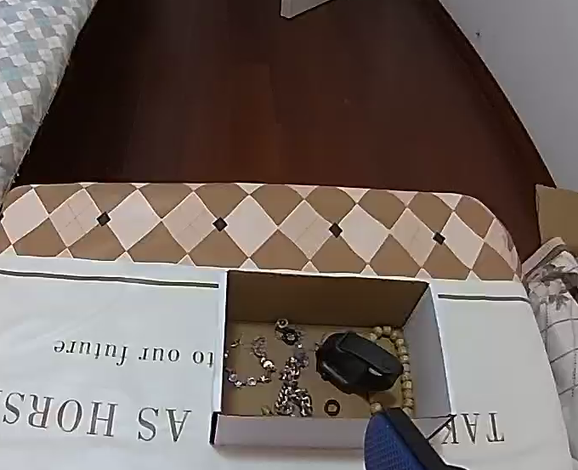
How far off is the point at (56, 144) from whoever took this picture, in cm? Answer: 122.7 cm
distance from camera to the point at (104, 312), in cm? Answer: 44.8 cm
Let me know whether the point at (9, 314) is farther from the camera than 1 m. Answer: nope
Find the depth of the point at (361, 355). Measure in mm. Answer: 403 mm
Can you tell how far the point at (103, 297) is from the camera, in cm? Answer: 45.8 cm
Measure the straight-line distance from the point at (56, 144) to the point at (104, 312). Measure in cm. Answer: 93.7 cm
